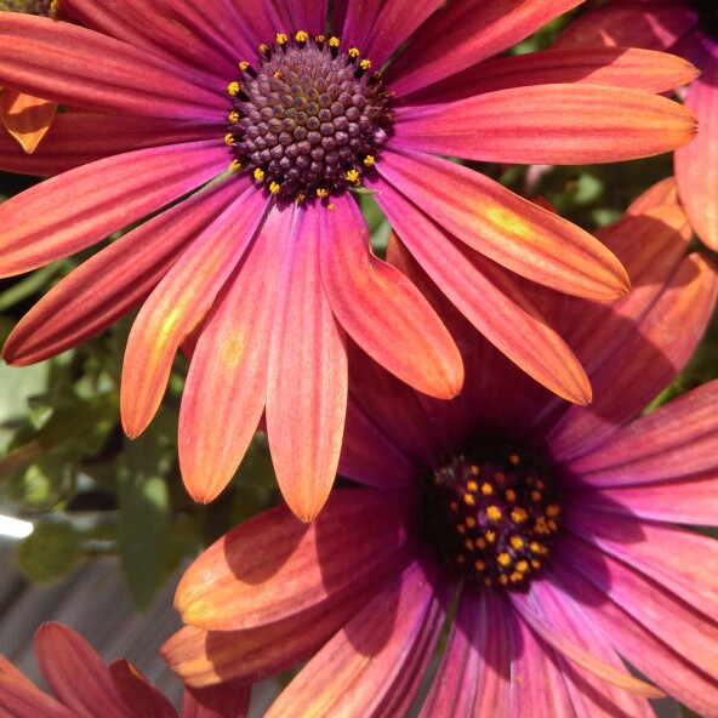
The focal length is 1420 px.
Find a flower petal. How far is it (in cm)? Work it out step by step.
Pixel: (305, 375)
Edges: (302, 208), (307, 520)
Size in pixels = sqrt((307 - 302)^2 + (520 - 208)^2) = 312 px
Real size ≈ 2.5 cm
Distance from the camera = focal length * real size / size in pixels = 1420 * 2.5 / 312 = 11.4 cm
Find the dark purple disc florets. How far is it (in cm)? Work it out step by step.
Pixel: (307, 118)
Edges: (261, 183), (355, 49)
Size in pixels = sqrt((355 - 261)^2 + (183 - 49)^2) = 164 px
Real size ≈ 1.5 cm
Distance from the camera = focal length * real size / size in pixels = 1420 * 1.5 / 164 = 13.0 cm
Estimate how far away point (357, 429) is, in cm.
12.7
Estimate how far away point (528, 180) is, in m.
0.166
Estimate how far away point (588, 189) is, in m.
0.165
